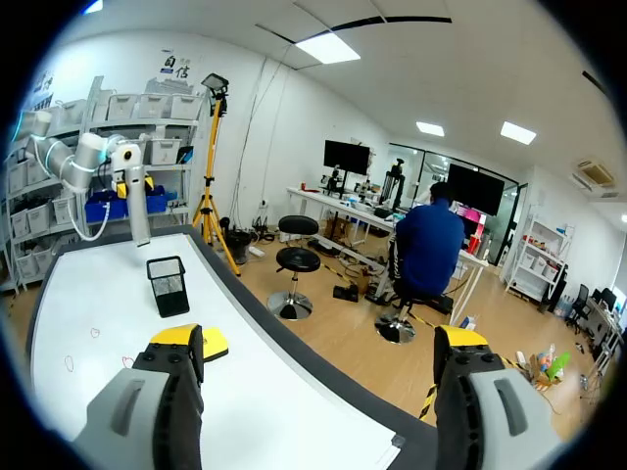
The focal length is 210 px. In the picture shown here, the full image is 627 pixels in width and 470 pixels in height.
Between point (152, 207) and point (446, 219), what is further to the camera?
point (152, 207)

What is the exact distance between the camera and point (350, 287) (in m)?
2.02

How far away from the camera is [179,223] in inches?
77.58

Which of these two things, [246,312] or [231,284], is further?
[231,284]

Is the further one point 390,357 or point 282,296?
point 282,296

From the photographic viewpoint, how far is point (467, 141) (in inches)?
134.22

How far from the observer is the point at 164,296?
0.30 meters

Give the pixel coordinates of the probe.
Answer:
(140, 210)

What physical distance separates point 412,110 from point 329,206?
9.347 feet

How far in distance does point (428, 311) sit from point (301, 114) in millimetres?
3294

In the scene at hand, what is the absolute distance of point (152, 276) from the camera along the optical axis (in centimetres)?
32.0

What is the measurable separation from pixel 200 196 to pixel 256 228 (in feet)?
3.28

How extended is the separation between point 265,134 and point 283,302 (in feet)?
7.45

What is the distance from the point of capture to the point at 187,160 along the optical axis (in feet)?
5.28

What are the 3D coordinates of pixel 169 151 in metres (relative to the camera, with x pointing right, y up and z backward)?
(-1.341, 0.799, -1.380)

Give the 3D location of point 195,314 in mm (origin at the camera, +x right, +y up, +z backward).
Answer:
(-254, -155, -351)

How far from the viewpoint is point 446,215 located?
1159 mm

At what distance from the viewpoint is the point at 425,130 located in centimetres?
388.6
